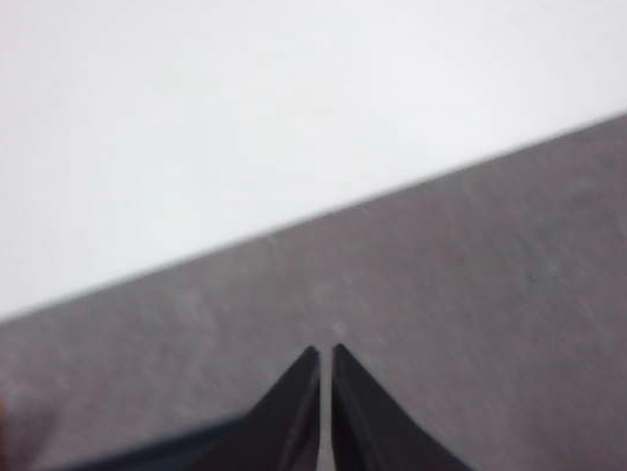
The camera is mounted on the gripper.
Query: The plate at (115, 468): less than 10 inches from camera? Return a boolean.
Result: False
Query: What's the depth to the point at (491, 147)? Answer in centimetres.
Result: Around 72.2 centimetres
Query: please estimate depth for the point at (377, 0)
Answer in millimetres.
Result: Around 635 millimetres
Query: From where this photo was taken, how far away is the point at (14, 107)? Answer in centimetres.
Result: Around 68.6 centimetres
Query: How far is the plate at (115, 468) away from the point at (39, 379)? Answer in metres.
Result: Around 0.235 metres
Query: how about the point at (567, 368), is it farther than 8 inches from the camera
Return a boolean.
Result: True
